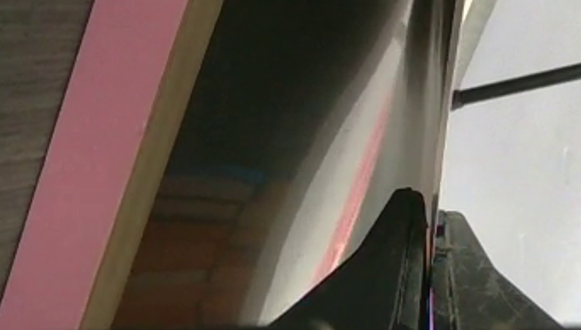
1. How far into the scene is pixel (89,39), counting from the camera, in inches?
roughly 6.6 inches
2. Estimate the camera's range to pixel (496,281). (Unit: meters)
roughly 0.097 meters
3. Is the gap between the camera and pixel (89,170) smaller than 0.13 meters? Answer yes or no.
no
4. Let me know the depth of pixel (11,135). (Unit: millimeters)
roughly 164 millimeters
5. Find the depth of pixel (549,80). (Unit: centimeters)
roughly 54.8 centimeters
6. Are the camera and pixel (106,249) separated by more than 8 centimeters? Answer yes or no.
yes
